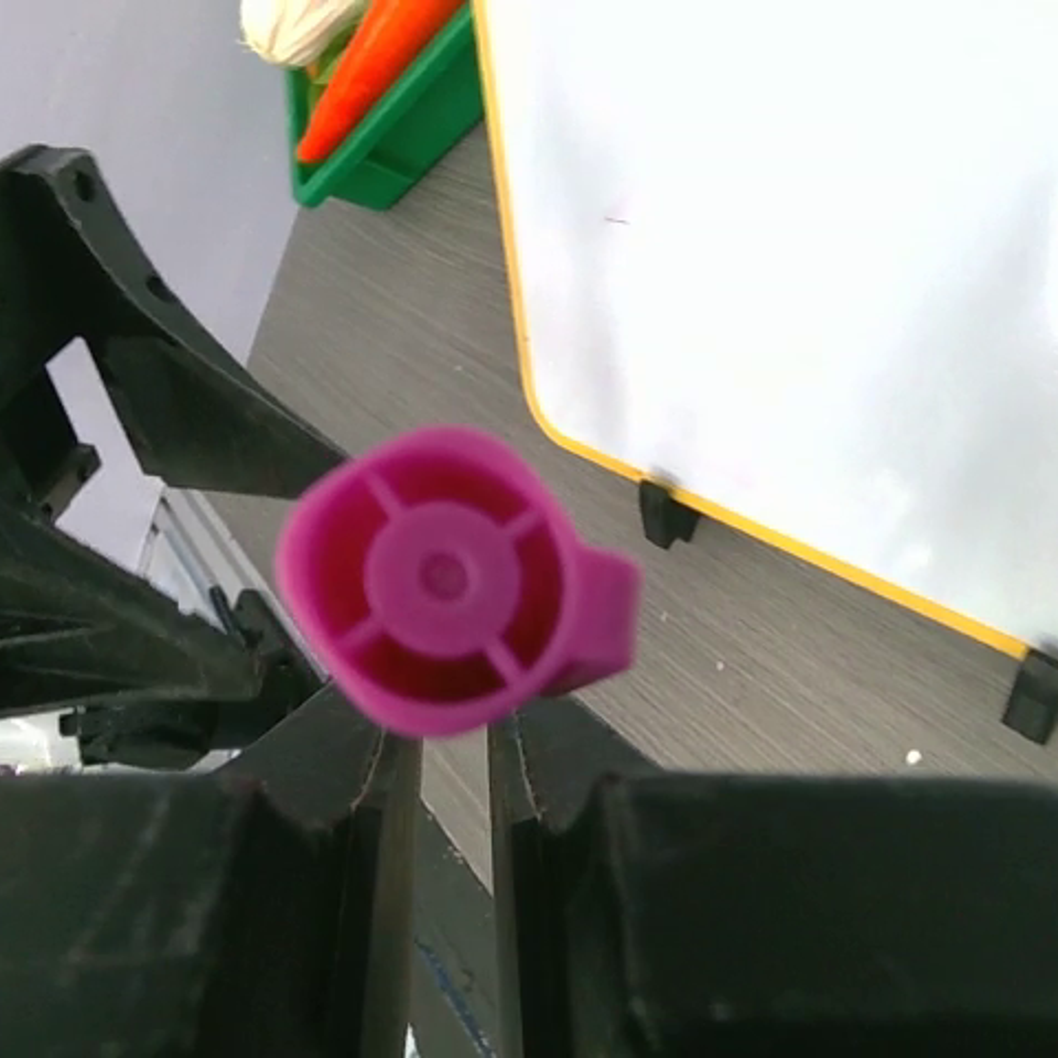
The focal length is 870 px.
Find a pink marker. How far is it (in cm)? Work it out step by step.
Location: (441, 585)
Endpoints: (390, 444), (520, 705)
Apparent size = sqrt((520 - 390)^2 + (705 - 444)^2) = 292 px
True size: about 2.2 cm
Distance = focal length * true size / apparent size = 870 * 2.2 / 292 = 6.6 cm
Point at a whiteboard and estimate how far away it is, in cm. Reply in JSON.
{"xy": [845, 247], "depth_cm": 24.4}
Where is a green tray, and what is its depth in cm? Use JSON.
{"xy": [428, 111], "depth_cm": 48.8}
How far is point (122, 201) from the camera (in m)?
0.661
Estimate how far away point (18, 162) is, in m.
0.222
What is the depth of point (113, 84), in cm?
61.9
